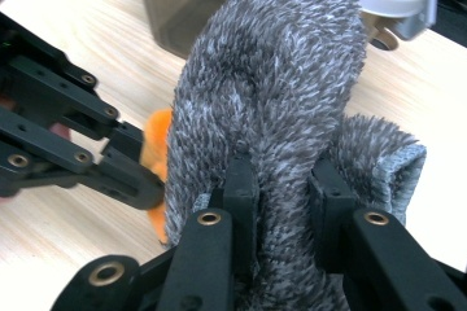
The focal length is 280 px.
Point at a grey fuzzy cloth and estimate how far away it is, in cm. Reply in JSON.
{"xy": [276, 84], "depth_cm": 9.0}
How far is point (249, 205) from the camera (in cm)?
7.4
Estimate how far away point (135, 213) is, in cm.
20.7
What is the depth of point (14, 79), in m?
0.125
